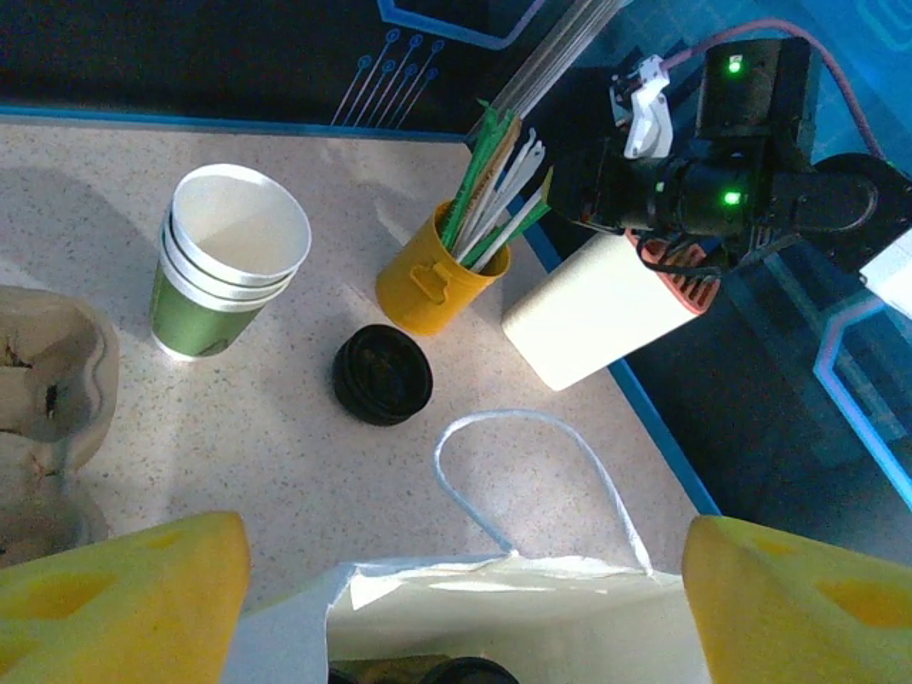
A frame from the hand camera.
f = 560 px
To get farther from the black lid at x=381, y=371, which way should the gripper slide sideways in the camera's view, right or left?
right
To make more packing room between the gripper and the black lid, which direction should the black lid be pushed, as seen from the camera, left or right?
left
